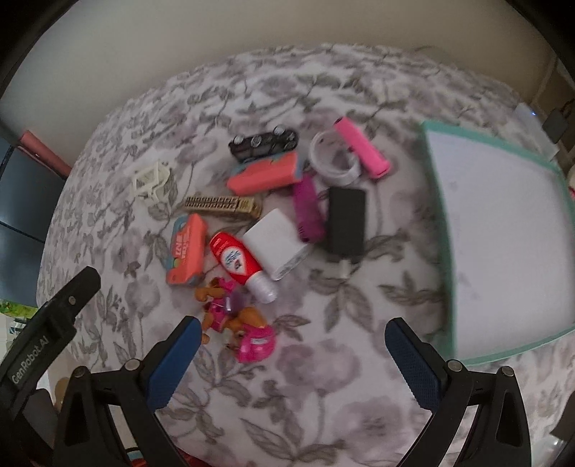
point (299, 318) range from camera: 0.178 meters
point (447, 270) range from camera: 0.145 meters
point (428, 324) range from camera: 0.155 meters
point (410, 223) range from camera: 0.180 meters
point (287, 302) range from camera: 0.184 meters
